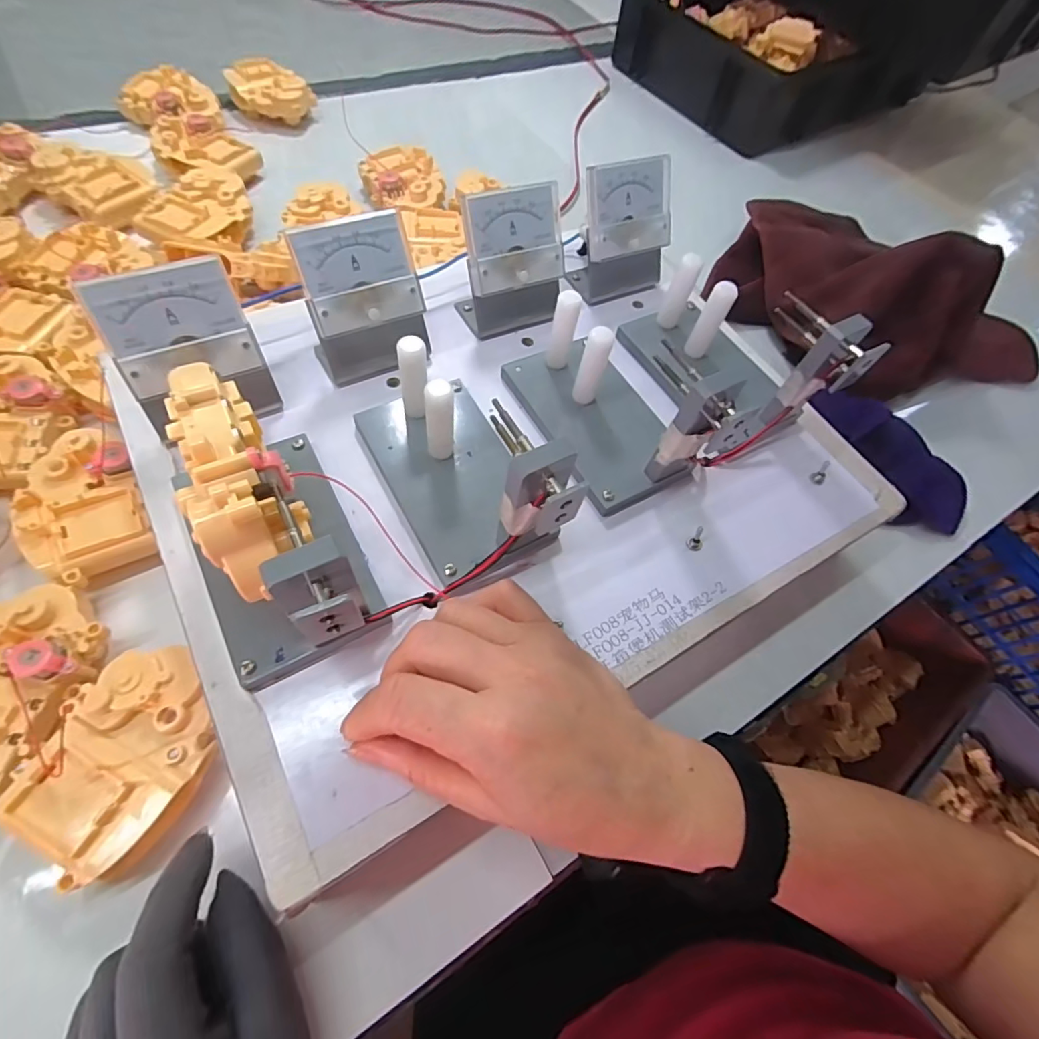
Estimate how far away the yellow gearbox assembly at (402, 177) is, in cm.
50.7
